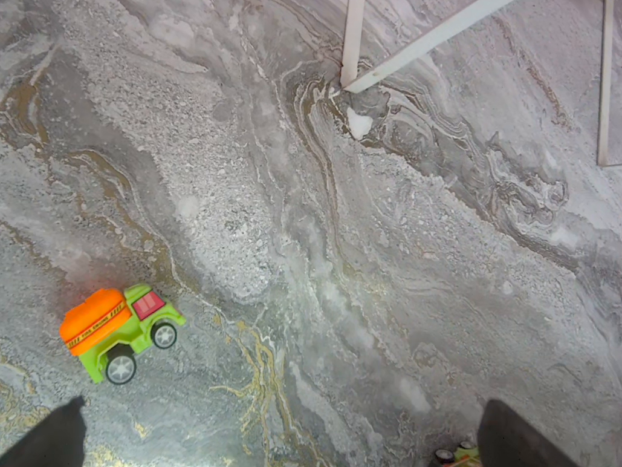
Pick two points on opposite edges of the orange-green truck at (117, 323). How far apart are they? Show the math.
True size ≈ 3.4 cm
Opposite edges: (93, 293), (141, 352)
Apparent size = √((141 − 93)² + (352 − 293)²) = 76 px
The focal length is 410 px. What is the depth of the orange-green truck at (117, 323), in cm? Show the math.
Depth = focal length × true size ÷ apparent size = 410 × 3.4 ÷ 76 = 18.3 cm
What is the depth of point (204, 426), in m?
0.224
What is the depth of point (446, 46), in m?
0.315
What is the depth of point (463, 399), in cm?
30.0
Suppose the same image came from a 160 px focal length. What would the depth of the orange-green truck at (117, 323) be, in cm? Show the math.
Depth = focal length × true size ÷ apparent size = 160 × 3.4 ÷ 76 = 7.2 cm
